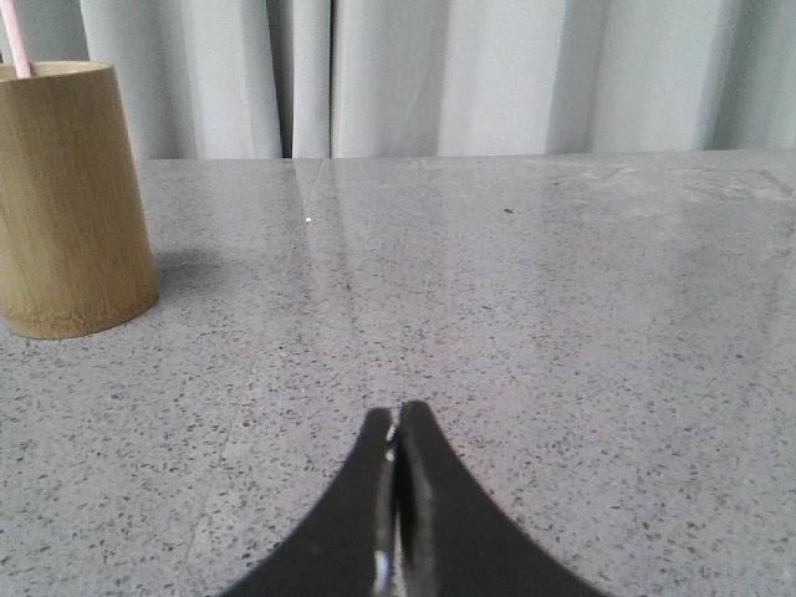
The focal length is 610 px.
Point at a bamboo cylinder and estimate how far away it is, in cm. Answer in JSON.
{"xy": [74, 200], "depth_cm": 29.4}
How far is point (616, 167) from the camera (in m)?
0.616
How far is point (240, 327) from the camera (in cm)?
32.8
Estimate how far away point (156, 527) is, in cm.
20.6
